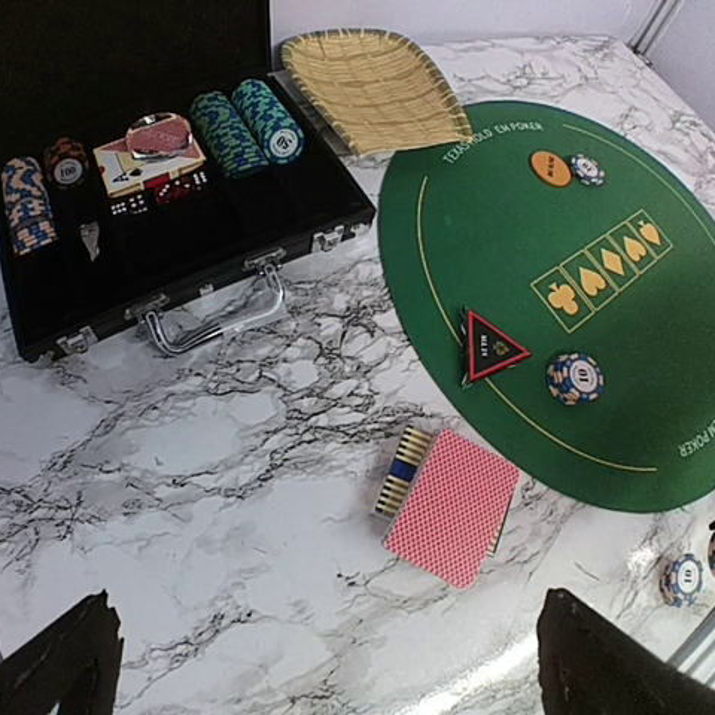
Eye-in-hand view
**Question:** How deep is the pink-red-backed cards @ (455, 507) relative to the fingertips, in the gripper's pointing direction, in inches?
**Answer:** About 7.1 in

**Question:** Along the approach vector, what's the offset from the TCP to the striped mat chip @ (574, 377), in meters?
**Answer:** About 0.270 m

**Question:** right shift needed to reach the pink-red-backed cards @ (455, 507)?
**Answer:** Yep

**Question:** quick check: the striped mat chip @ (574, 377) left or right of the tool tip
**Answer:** Right

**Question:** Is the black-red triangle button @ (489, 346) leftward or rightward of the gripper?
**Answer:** Right

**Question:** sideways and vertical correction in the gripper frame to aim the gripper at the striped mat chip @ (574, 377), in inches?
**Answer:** Right 7.9 in / down 2.9 in

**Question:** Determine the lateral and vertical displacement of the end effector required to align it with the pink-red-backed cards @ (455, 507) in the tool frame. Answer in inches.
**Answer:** Right 3.3 in / down 4.8 in

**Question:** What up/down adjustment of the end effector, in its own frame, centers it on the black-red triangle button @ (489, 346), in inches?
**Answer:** Down 2.2 in

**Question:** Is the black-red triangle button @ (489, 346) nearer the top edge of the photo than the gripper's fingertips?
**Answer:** Yep

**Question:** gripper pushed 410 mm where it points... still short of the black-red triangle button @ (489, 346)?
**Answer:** Nope

